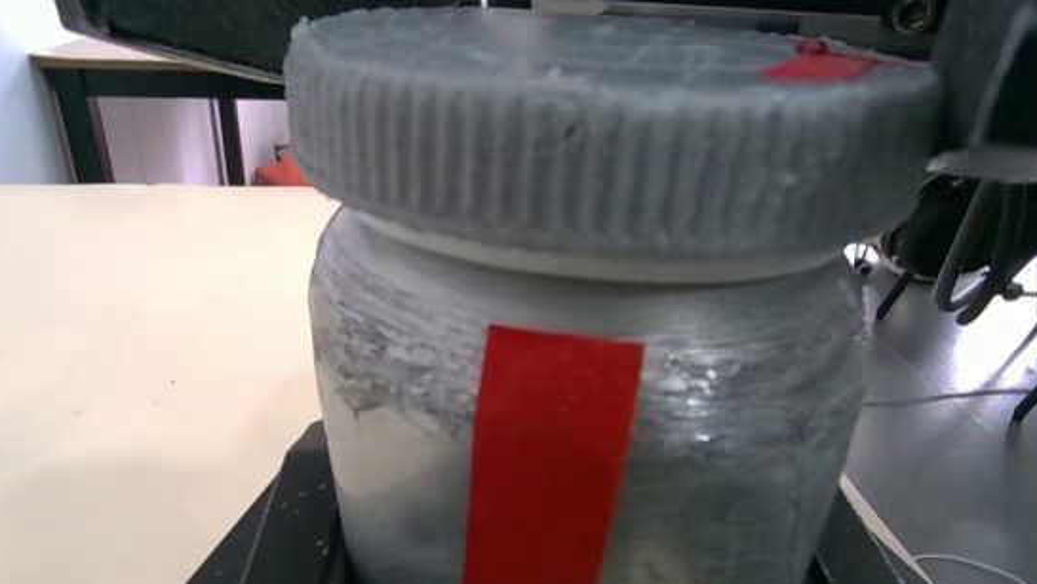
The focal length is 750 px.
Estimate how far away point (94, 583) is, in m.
0.214
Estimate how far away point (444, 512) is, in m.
0.057
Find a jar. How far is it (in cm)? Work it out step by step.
Position in the image: (588, 550)
Edges: (326, 423), (853, 423)
Size in the image = 853 - 326 = 527 px
Physical size ≈ 4.3 cm
Distance from the camera = focal length * physical size / size in the image = 750 * 4.3 / 527 = 6.1 cm
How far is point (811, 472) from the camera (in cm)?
5.8
